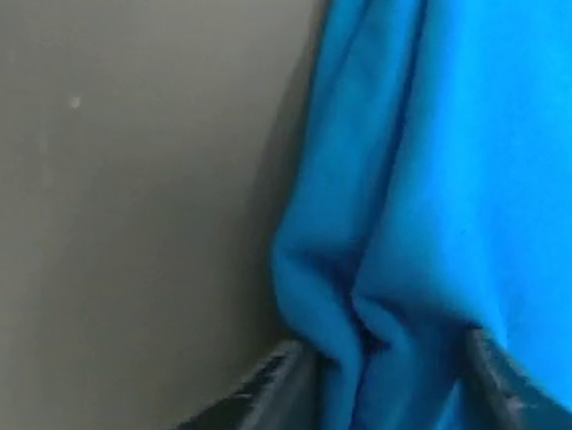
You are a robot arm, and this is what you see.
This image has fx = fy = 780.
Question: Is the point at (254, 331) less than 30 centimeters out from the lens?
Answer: yes

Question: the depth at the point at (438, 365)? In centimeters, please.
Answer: 14.1 centimeters from the camera.

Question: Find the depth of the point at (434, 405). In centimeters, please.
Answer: I'd estimate 14.2 centimeters.

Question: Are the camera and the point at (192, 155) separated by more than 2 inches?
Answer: yes

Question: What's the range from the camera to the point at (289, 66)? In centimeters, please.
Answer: It's 14.2 centimeters away.

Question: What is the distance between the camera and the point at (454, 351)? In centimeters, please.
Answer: Approximately 14.1 centimeters.

